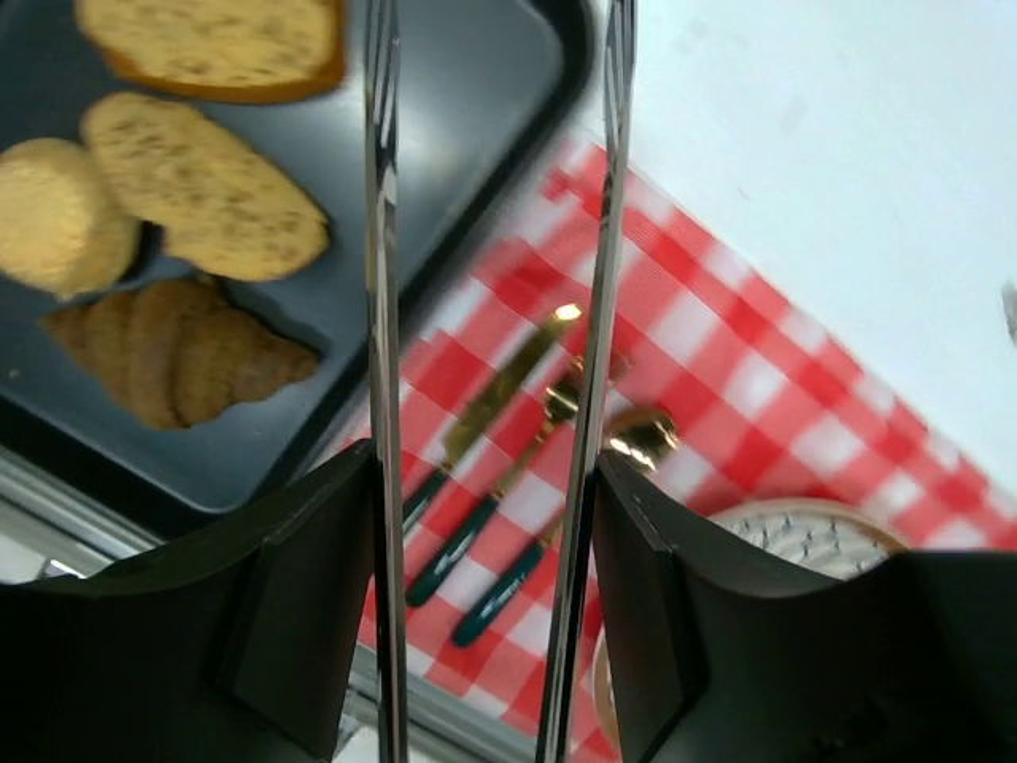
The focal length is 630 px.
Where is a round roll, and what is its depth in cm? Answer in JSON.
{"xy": [56, 215], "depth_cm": 26.1}
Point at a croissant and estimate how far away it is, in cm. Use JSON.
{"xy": [175, 350], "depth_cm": 27.1}
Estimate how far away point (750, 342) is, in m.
0.328
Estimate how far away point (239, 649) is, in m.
0.072
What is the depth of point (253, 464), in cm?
33.7
